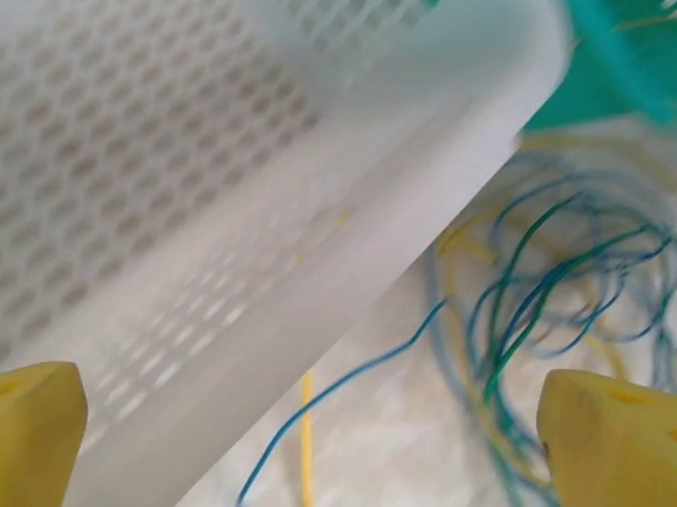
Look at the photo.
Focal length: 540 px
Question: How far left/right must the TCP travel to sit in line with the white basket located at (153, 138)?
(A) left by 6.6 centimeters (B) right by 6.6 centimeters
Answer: A

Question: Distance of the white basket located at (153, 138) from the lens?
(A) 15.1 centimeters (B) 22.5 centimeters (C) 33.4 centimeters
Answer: B

